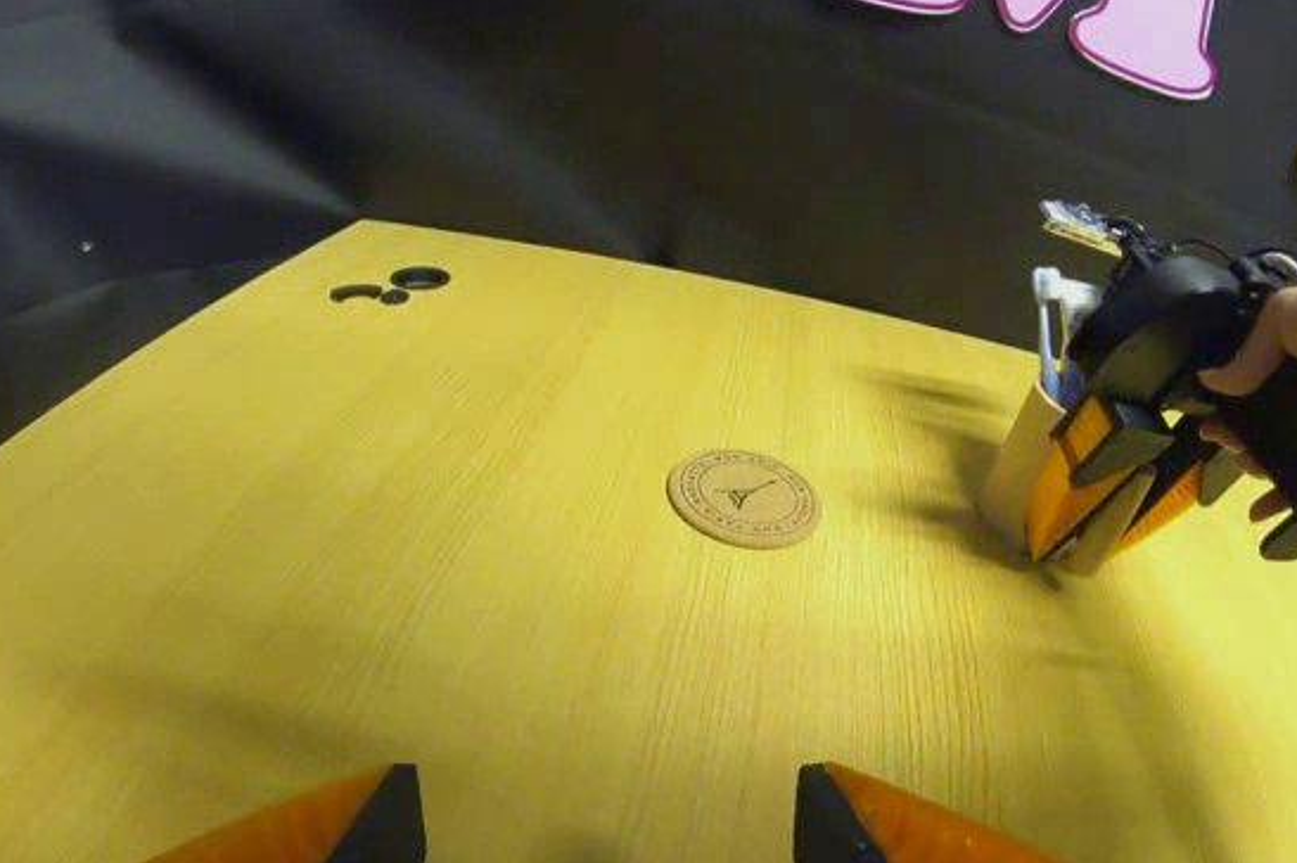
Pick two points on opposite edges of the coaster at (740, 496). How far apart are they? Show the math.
True span: about 9.4 cm
Edges: (667, 477), (817, 520)
Apparent span = sqrt((817 - 667)^2 + (520 - 477)^2) = 156 px
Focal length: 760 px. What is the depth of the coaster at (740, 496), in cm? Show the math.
Depth = focal length * true span / apparent span = 760 * 9.4 / 156 = 45.8 cm
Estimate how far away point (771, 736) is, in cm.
29.8
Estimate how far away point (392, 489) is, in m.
0.408
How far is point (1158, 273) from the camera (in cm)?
25.7
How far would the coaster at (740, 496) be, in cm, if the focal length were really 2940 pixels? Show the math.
Depth = focal length * true span / apparent span = 2940 * 9.4 / 156 = 177.2 cm
